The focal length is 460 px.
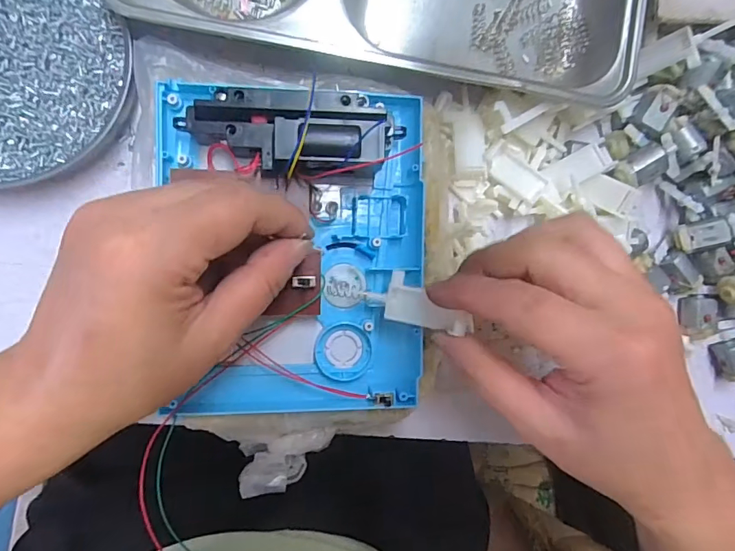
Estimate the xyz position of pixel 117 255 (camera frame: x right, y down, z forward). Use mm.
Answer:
(-81, -7, 149)

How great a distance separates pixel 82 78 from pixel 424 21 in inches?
7.64

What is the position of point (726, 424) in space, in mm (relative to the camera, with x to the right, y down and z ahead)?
(249, 104, 319)

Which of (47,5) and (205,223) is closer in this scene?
(205,223)

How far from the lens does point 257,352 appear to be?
236 millimetres

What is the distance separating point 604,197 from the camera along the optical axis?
0.271m

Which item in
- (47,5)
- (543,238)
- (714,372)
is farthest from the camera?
(714,372)

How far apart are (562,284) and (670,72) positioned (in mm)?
185

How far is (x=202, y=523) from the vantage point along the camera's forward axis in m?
0.332

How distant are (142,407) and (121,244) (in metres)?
0.066

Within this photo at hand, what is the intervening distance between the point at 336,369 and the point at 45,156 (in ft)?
0.627

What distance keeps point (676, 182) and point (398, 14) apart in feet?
0.670

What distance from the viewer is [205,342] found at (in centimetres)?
17.5

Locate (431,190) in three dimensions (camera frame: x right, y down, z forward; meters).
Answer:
(0.034, -0.045, 0.244)

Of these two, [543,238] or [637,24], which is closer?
[543,238]

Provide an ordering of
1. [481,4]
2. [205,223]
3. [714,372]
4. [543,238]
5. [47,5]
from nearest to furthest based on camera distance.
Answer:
[205,223]
[543,238]
[47,5]
[481,4]
[714,372]

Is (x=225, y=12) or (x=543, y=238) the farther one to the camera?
(x=225, y=12)

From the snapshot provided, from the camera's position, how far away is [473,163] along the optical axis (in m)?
0.268

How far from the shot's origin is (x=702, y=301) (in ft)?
0.987

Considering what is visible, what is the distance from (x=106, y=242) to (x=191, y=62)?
12.4 centimetres

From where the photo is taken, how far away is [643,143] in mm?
277

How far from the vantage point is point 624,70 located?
0.840 ft

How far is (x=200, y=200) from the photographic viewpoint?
0.168 metres
